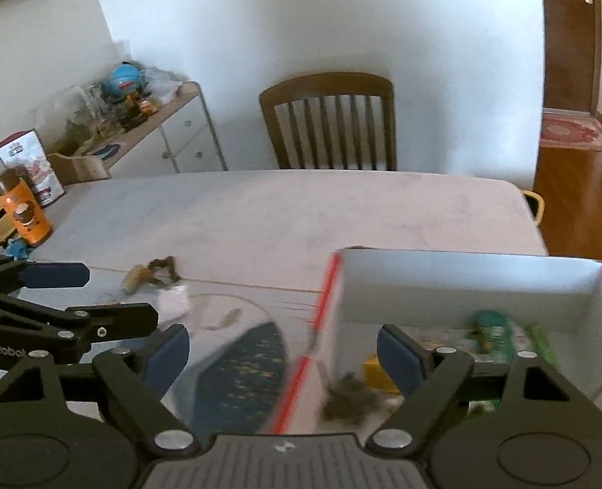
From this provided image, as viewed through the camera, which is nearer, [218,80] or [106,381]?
[106,381]

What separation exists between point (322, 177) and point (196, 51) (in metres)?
0.944

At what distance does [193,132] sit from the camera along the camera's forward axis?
4.333ft

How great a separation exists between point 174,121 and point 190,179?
558 millimetres

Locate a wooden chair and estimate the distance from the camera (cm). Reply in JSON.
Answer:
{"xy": [330, 123], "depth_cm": 124.4}

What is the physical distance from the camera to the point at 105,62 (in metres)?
1.240

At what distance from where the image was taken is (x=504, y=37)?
940 mm

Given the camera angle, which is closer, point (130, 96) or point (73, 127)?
point (73, 127)

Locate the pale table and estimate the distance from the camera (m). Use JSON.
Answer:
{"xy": [287, 218], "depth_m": 0.601}

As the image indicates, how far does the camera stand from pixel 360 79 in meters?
1.074

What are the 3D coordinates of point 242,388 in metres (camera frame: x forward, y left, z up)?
(0.380, 0.063, -0.157)

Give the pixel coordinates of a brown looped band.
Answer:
[152, 272]

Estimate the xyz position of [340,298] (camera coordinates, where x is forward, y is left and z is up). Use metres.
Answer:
(0.373, -0.040, -0.055)

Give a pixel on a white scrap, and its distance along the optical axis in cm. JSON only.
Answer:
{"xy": [172, 300], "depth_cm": 47.9}

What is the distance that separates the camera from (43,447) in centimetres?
4.4

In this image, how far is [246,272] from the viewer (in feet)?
1.716

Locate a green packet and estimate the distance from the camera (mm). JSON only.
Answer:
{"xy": [495, 333], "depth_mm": 321}

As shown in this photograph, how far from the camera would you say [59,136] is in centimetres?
100.7

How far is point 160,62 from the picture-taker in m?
1.306

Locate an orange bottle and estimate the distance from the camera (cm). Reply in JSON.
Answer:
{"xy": [22, 213], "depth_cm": 66.7}

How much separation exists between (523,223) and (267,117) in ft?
3.109

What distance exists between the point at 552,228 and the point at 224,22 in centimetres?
166.6
